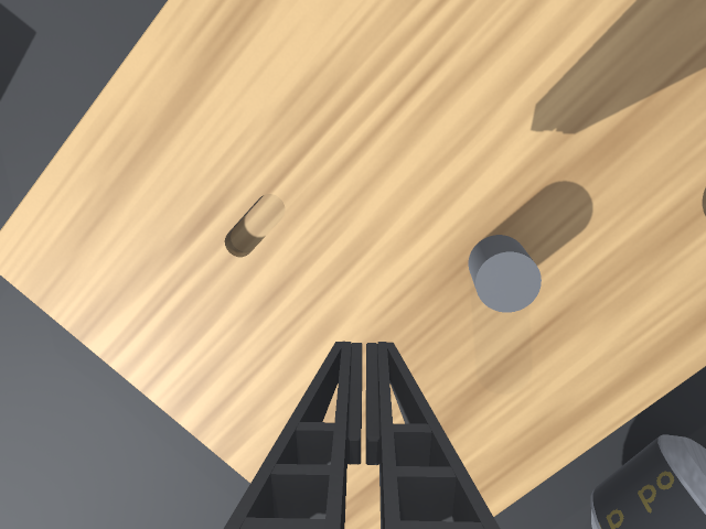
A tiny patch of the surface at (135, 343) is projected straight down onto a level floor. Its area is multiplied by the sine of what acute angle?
90°
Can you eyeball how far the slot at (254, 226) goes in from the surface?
0.5 cm
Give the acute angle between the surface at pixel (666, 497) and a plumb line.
5°
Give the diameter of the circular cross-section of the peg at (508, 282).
1.6 cm
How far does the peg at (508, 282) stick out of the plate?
1.7 cm
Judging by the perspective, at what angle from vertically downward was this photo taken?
18°
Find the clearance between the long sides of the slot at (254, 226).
0.8 cm
